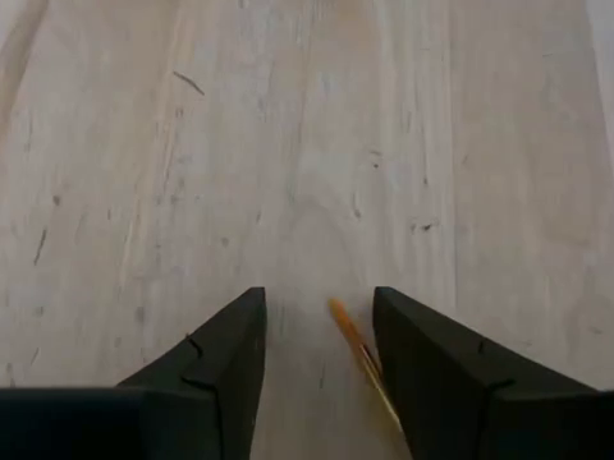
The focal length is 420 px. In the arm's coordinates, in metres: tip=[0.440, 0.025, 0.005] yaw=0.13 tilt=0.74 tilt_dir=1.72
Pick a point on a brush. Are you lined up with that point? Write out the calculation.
Brush: pixel (360, 358)
Spot straight below the gripper: (317, 304)
Offset right in the picture ≈ 0.010 m
Offset up in the picture ≈ -0.013 m
Picture right, in the arm's axes = (cos(yaw), sin(yaw)) = (cos(0.13), sin(0.13)) = (0.992, 0.130)
Picture up, in the arm's axes = (-sin(yaw), cos(yaw)) = (-0.130, 0.992)
Move = offset right × picture right + offset up × picture up = 0.010 × (0.992, 0.130) + (-0.013) × (-0.130, 0.992) = (0.012, -0.012) m
Goal = tip + move = (0.440, 0.025) + (0.012, -0.012) = (0.452, 0.013) m
Length of the move = √(0.012² + (-0.012)²) = 0.017 m
Lined up (within 0.02 m)? 0.017 < 0.02, so yes
